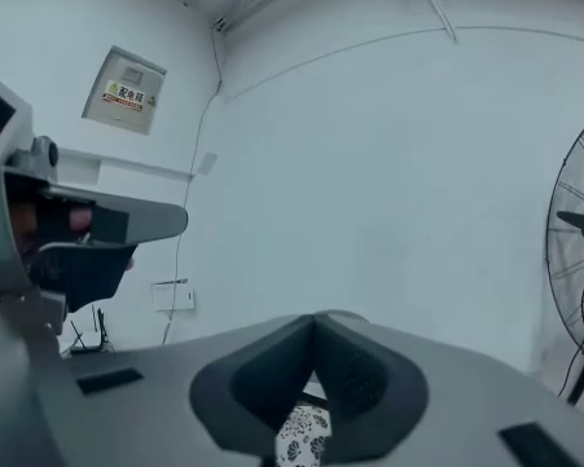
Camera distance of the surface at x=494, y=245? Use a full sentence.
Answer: Seen from the camera, the surface at x=494, y=245 lies at a depth of 22.9 inches.
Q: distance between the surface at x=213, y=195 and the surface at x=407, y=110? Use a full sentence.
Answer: As the crow flies, the surface at x=213, y=195 to the surface at x=407, y=110 is 58.1 inches.
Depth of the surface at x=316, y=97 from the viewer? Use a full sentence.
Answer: Along the camera's viewing axis, the surface at x=316, y=97 is 40.5 inches out.
